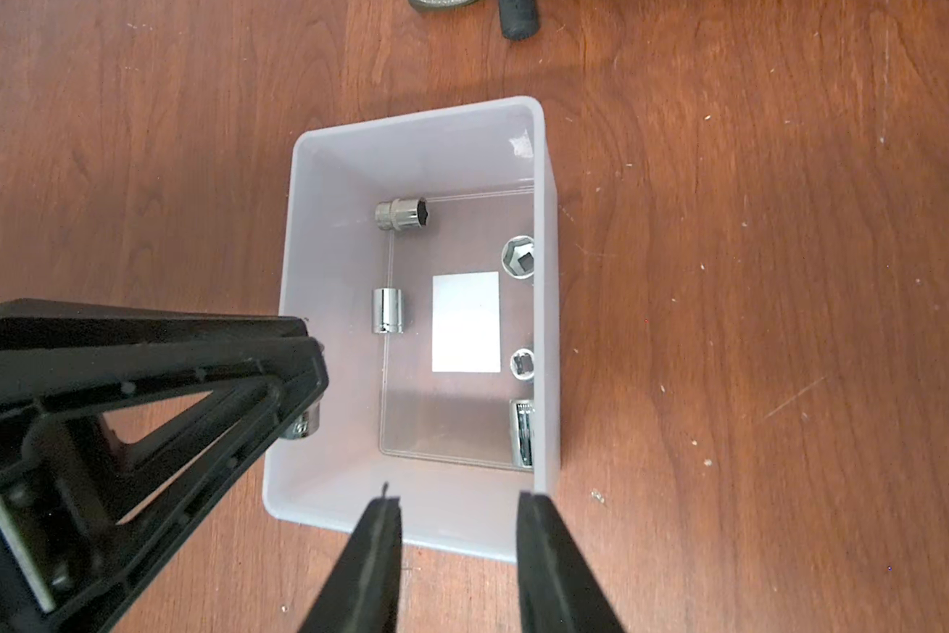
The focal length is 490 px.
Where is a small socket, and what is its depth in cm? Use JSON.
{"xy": [401, 213], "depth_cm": 25.0}
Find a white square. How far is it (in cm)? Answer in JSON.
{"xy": [468, 291], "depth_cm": 24.6}
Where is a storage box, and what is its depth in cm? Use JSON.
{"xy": [415, 425], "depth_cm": 24.3}
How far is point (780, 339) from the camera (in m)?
0.199
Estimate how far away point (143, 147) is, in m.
0.371
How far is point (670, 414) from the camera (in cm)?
20.7
